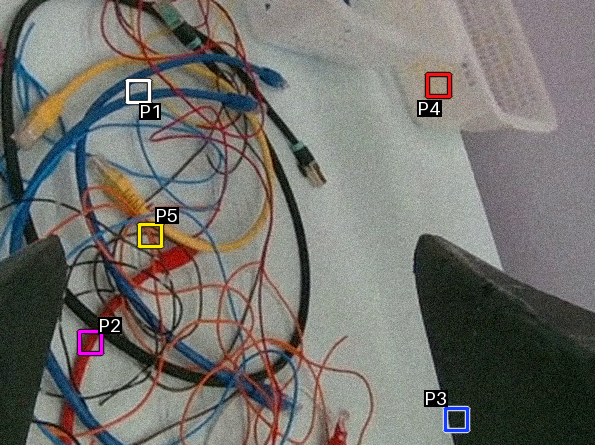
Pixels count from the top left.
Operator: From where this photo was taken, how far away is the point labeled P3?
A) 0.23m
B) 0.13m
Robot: B)
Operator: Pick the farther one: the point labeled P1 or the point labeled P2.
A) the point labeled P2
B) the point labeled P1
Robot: B)
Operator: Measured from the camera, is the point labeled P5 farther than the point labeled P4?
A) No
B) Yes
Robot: A)
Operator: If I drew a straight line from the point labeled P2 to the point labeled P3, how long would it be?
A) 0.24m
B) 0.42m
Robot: A)
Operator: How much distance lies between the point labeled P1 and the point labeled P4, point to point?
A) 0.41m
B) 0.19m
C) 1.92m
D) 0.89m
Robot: A)
